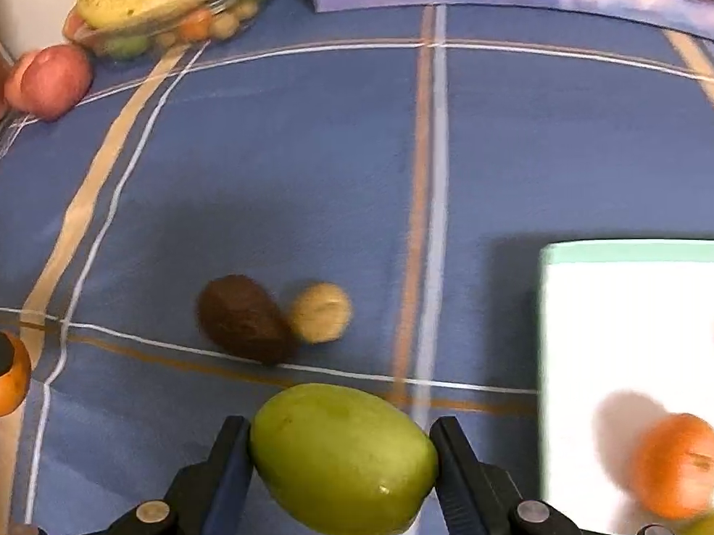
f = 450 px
The span of the dark brown fruit at x=240, y=317 from edge to edge is 29 mm.
The longest side of the dark brown fruit at x=240, y=317 is approximately 45 mm.
The Euclidean distance from the dark brown fruit at x=240, y=317 to the green fruit at x=349, y=467 measures 96 mm.
In this photo, of the green fruit at x=349, y=467 and the white tray at x=675, y=336, the one closer to the camera is the green fruit.
